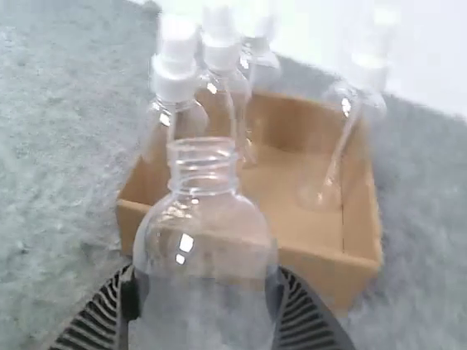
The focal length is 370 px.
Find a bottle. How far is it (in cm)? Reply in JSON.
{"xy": [206, 252], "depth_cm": 11.3}
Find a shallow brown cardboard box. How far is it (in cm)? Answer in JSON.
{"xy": [286, 144], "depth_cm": 33.1}
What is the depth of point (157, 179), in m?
0.257
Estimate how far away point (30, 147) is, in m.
0.316
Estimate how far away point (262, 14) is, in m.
0.232
